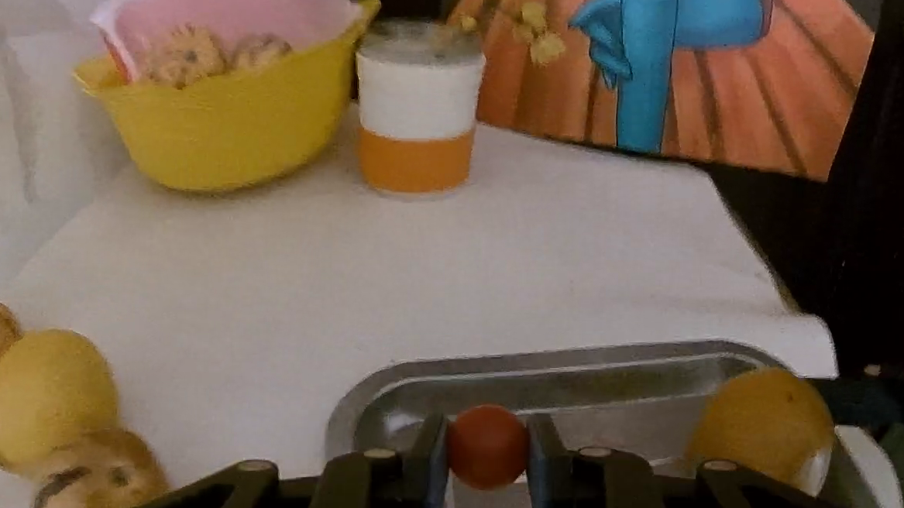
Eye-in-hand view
Which one is closer up, the yellow bowl or the yellow fruit at pixel (768,421)? Answer in a sentence.
Between the yellow bowl and the yellow fruit at pixel (768,421), the one that comes first in depth is the yellow fruit.
Using depth, how far is the orange-and-white cup at pixel (419,72) from the yellow fruit at pixel (768,421)? Answer in a sentence.
The segment joining the orange-and-white cup at pixel (419,72) and the yellow fruit at pixel (768,421) has a length of 26.9 cm.
will need to grip the orange-and-white cup, how wide is it
Answer in a sentence.
A gripper closing on the orange-and-white cup needs an opening of about 7.5 cm.
